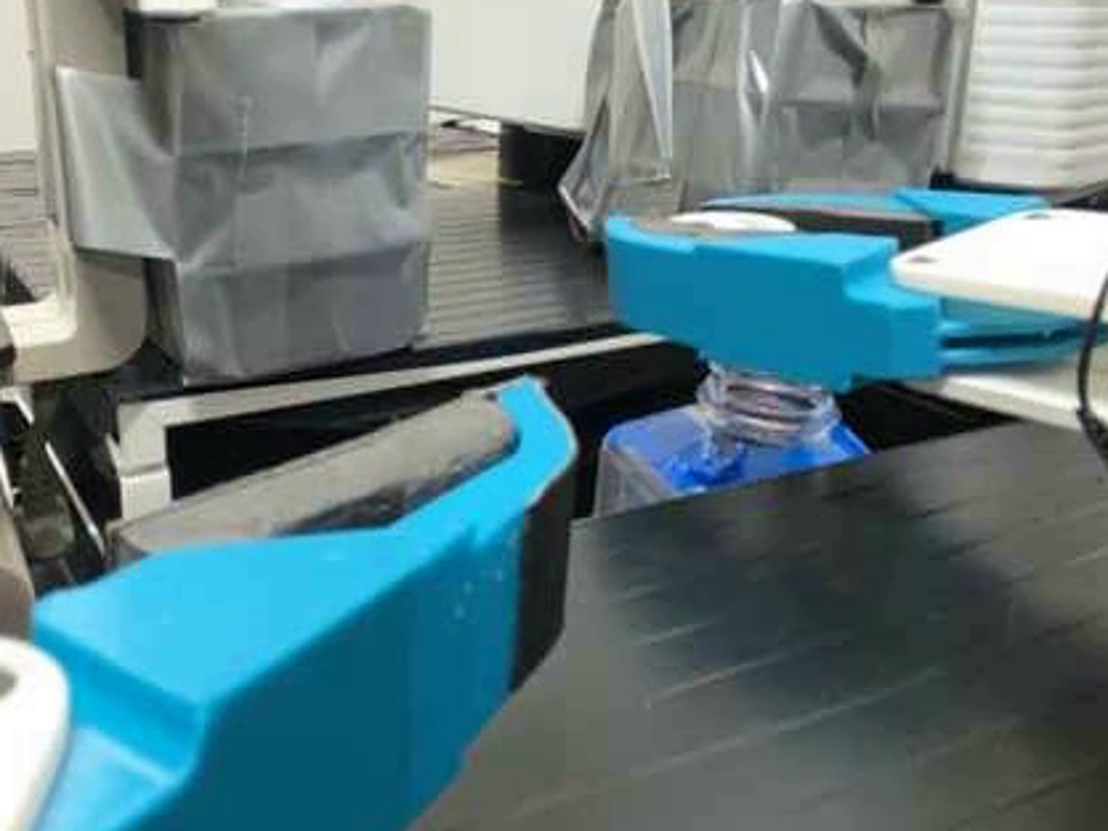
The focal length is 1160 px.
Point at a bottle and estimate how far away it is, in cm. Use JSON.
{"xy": [753, 423], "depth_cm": 34.2}
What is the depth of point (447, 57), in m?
0.710
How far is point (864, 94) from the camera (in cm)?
42.0
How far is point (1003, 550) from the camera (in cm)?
26.4
